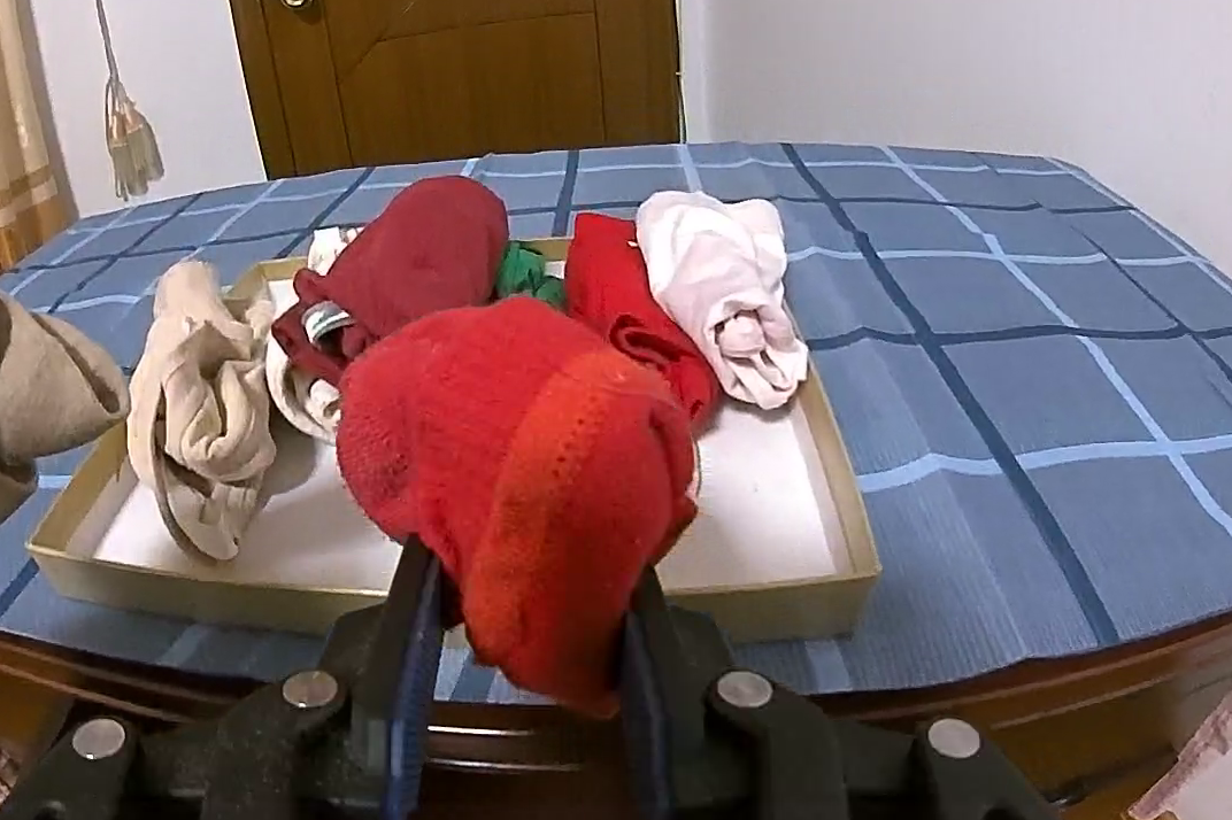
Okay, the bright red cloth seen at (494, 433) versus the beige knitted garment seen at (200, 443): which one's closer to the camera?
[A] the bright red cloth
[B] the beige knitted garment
A
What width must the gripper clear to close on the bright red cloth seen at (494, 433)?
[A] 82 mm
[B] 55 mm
B
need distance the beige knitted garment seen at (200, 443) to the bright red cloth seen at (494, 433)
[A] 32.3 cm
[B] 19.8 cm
B
